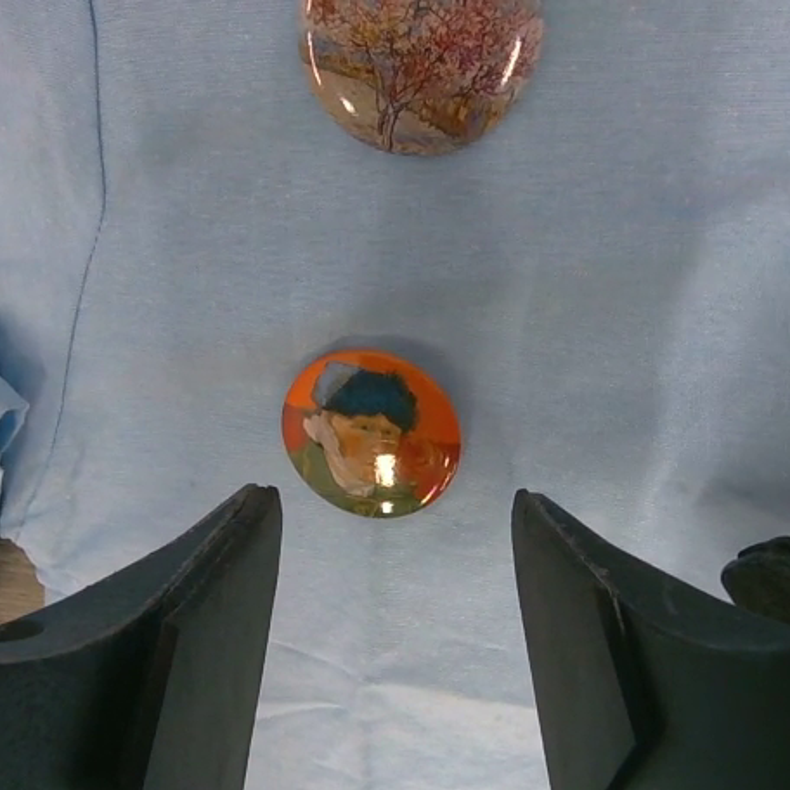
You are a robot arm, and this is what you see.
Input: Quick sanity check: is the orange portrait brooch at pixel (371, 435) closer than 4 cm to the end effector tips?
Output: Yes.
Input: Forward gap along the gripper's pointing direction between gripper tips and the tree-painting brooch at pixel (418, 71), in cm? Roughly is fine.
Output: About 5 cm.
